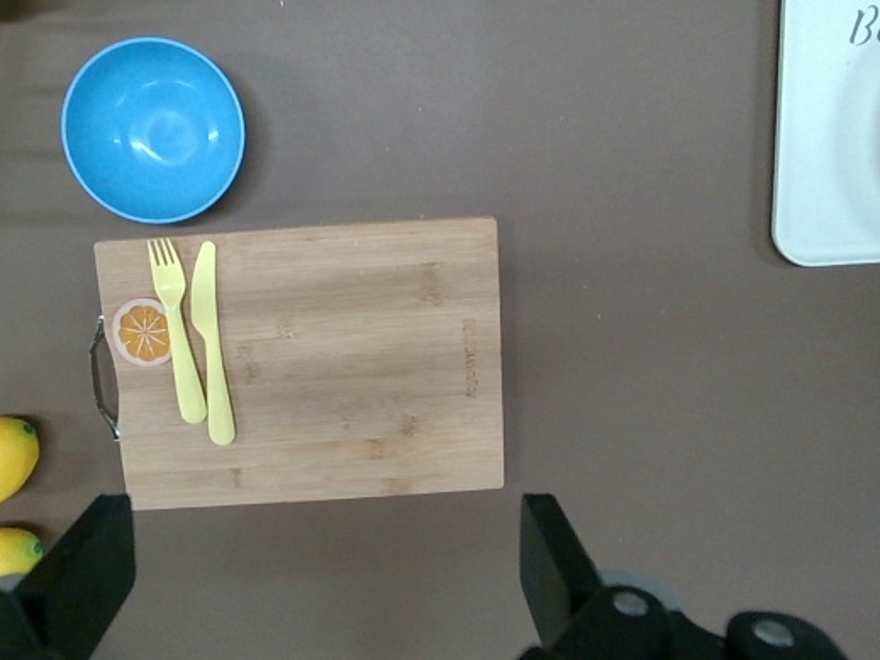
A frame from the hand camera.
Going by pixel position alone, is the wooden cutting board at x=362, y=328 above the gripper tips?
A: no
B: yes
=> B
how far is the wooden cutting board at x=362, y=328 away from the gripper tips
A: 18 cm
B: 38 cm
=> B
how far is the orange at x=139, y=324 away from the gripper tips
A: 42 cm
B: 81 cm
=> A
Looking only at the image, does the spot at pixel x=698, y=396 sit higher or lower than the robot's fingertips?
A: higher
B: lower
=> A
